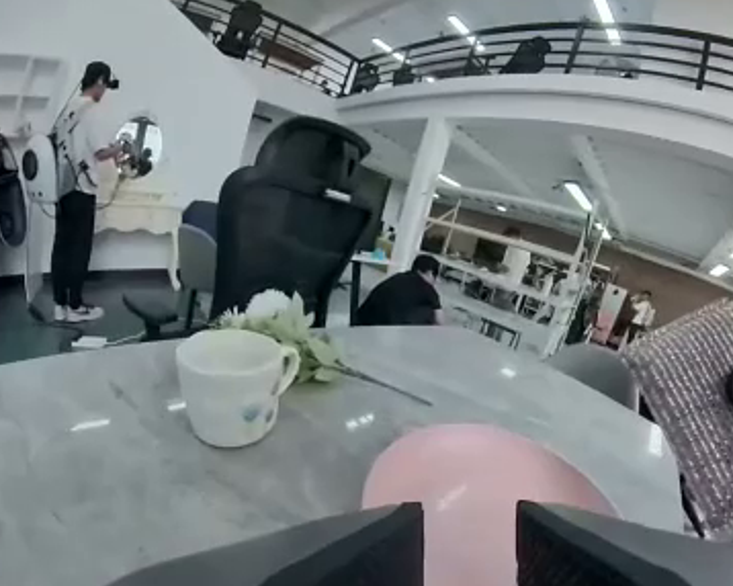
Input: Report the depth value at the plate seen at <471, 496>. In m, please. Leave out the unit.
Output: 0.248
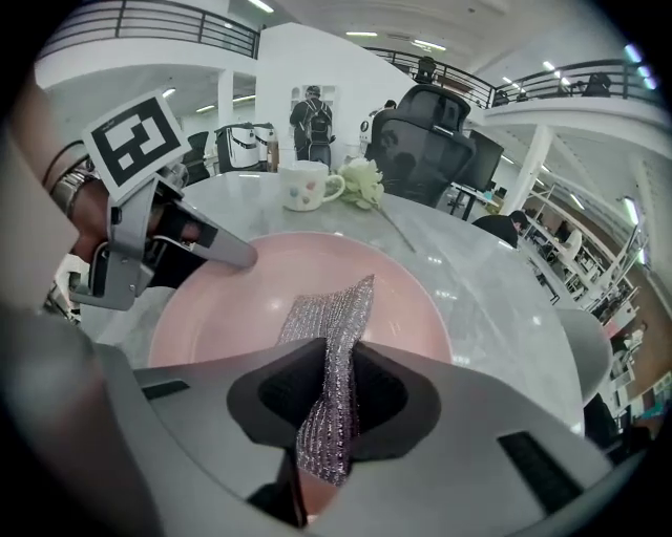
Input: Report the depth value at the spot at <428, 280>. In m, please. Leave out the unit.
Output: 0.217
